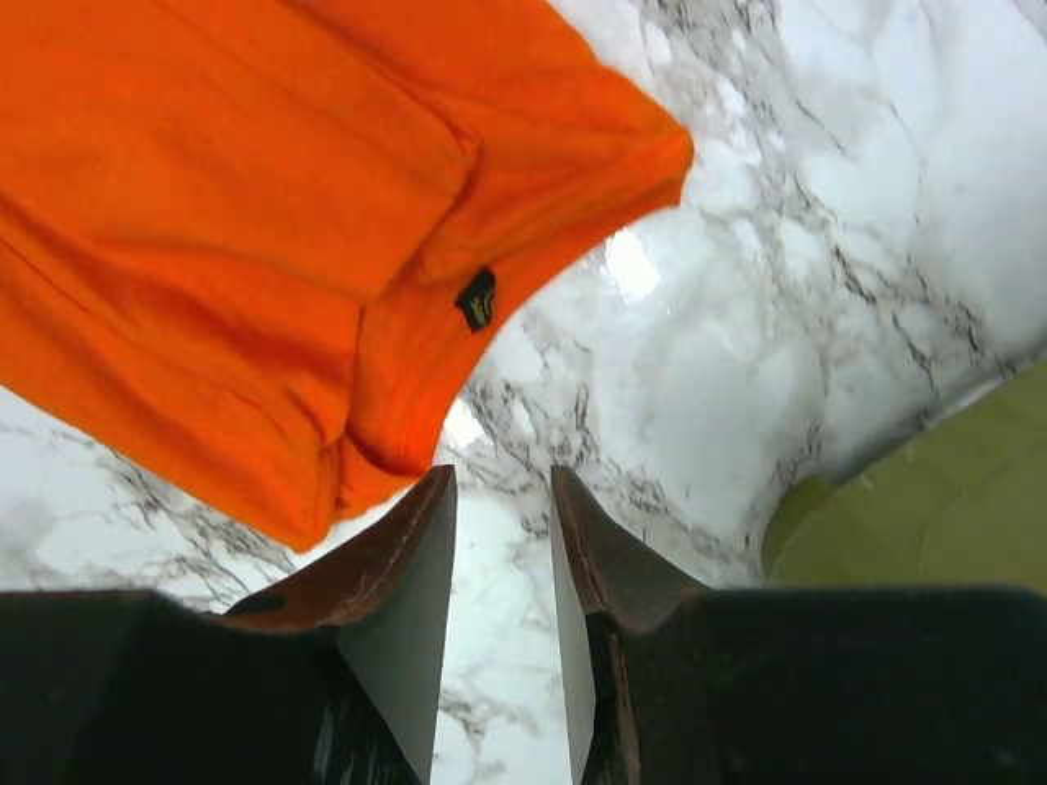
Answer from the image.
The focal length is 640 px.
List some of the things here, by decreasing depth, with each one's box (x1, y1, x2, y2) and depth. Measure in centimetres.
- olive green cloth: [762, 363, 1047, 594]; 21.5 cm
- orange folded shirt: [0, 0, 692, 550]; 20.3 cm

